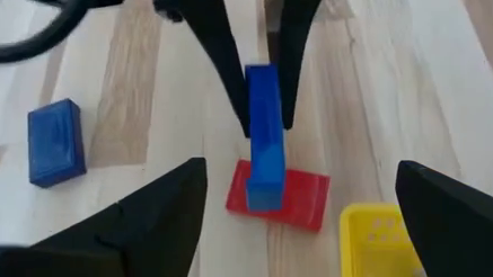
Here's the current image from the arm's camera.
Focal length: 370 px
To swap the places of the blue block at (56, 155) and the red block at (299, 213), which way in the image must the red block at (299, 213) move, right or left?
Left.
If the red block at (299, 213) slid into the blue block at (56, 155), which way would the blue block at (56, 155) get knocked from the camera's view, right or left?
Left.
